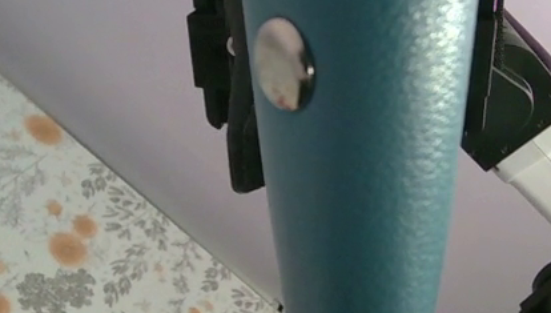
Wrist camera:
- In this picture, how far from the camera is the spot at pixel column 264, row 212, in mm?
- It's roughly 829 millimetres from the lens.
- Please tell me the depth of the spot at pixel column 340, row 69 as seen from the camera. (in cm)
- Roughly 4.0 centimetres from the viewpoint.
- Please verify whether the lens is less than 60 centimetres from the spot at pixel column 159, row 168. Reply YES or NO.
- NO
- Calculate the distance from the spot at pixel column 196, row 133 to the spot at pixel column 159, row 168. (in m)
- Just about 0.080 metres.
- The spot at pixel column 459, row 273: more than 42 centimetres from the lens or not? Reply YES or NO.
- YES
